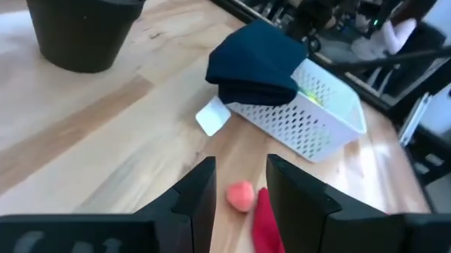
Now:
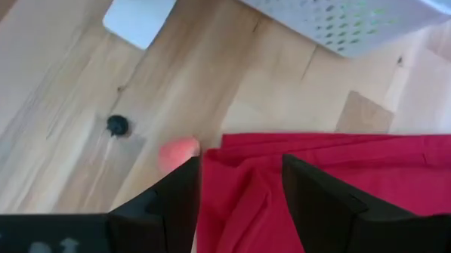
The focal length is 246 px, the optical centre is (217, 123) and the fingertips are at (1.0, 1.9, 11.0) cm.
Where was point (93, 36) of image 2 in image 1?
[182, 123]
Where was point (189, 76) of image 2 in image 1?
[235, 155]
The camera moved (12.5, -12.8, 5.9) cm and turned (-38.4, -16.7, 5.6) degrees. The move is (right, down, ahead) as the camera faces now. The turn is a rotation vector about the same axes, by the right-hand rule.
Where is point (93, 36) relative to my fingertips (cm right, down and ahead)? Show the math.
Same point in image 1: (182, 123)
Lens distortion: small
With the camera's turn undone = (182, 123) rotated by (38.4, 16.7, -5.6) degrees = (248, -72)
Disparity in x = 248 − 93 = 155 px
Pixels from centre = 248 − 217 = 31 px
Depth = (focal length × move right − pixels from centre × move ahead) ÷ disparity = (246 × 12.5 − 31 × 5.9) ÷ 155 = (3075 − 182.9) ÷ 155 = 2892.1 ÷ 155 = 18.7 cm
Right of the camera ≈ -9.6 cm
Down from the camera ≈ -6.7 cm
From the fingertips = (right, down, depth) − fingertips = (-9.6, -6.7, 18.7) − (1.0, 1.9, 11.0) = (-10.6, -8.6, 7.7) cm
Between the fingers? no
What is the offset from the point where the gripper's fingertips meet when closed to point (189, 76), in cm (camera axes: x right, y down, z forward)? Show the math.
Same point in image 1: (235, 155)
Lens distortion: small
With the camera's turn undone = (235, 155) rotated by (38.4, 16.7, -5.6) degrees = (318, -38)
Disparity in x = 318 − 189 = 129 px
Pixels from centre = 318 − 217 = 101 px
Depth = (focal length × move right − pixels from centre × move ahead) ÷ disparity = (246 × 12.5 − 101 × 5.9) ÷ 129 = (3075 − 595.9) ÷ 129 = 2479.1 ÷ 129 = 19.2 cm
Right of the camera = (x − centre x) × depth ÷ focal length = (189 − 217) × 19.2 ÷ 246 = -2.2 cm
Down from the camera = (y − centre y) × depth ÷ focal length = (76 − 123) × 19.2 ÷ 246 = -3.7 cm
From the fingertips = (right, down, depth) − fingertips = (-2.2, -3.7, 19.2) − (1.0, 1.9, 11.0) = (-3.2, -5.6, 8.2) cm
Between the fingers? no
